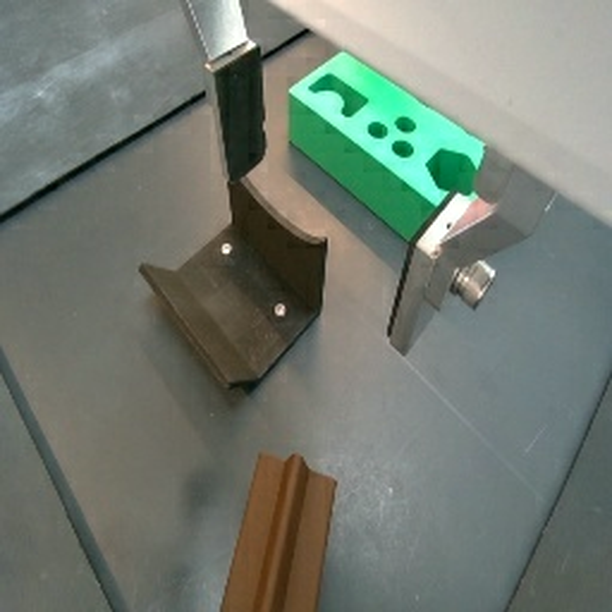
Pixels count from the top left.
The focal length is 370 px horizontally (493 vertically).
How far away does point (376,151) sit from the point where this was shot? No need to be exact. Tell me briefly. Approximately 37 cm.
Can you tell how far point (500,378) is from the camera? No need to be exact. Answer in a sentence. The depth is 32 cm.
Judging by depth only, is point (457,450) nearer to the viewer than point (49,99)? yes
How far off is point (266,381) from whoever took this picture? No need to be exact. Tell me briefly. Looks like 31 cm.
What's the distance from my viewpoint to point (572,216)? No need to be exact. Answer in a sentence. That's 41 cm.
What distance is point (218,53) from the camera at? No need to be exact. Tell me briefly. Approximately 14 cm.
